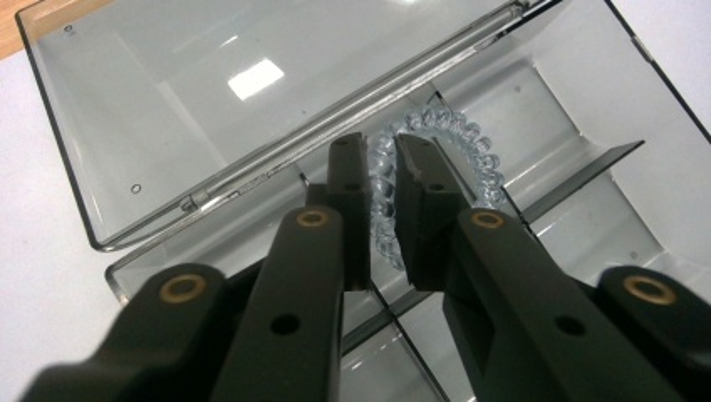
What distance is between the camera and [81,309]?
13.8 cm

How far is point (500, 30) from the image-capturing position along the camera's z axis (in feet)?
0.400

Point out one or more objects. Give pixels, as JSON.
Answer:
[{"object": "clear spiral hair tie", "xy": [470, 141]}]

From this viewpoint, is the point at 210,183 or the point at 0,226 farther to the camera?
the point at 0,226

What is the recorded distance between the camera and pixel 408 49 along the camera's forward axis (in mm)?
163

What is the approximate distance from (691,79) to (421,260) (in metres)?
0.182

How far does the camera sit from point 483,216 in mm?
82

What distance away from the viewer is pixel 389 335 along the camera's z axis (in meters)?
0.146

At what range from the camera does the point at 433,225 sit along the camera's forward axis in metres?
0.086

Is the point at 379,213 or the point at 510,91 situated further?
the point at 510,91

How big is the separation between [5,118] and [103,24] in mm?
53

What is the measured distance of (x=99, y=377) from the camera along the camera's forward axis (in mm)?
44

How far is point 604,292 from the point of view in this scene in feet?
0.205

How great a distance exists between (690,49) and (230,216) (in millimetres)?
229

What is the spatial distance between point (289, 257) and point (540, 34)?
156 mm

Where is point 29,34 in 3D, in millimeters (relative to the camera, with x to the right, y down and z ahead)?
(-133, -68, 148)

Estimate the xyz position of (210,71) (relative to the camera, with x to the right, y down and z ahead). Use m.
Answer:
(-0.061, -0.055, 0.153)
